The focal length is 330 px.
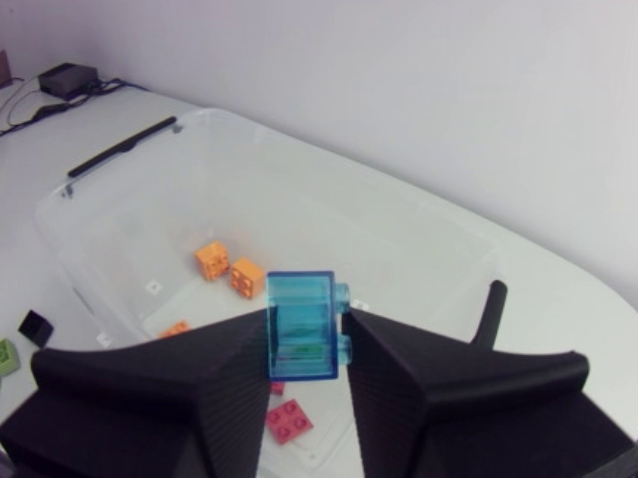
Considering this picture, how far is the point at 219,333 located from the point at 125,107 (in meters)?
0.77

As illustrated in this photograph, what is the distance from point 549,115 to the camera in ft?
1.21

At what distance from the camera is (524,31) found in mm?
316

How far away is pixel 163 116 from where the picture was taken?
0.61 meters

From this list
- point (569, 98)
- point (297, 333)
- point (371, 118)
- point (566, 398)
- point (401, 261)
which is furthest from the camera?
point (371, 118)

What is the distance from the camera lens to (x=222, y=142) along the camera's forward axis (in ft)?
0.93

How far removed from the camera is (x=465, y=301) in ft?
0.65

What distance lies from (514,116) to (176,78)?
0.67m

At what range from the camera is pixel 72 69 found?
67.3 centimetres

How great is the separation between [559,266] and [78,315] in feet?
2.27

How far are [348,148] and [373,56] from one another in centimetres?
17.6

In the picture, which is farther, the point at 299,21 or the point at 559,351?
the point at 299,21

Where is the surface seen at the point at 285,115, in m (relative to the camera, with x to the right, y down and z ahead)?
(-0.062, -0.229, 0.587)

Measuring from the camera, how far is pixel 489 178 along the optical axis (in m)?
0.48

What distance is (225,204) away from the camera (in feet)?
1.06

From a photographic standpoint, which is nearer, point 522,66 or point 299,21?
point 522,66

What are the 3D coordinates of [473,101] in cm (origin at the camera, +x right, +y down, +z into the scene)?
(22.5, -19.8, 42.0)
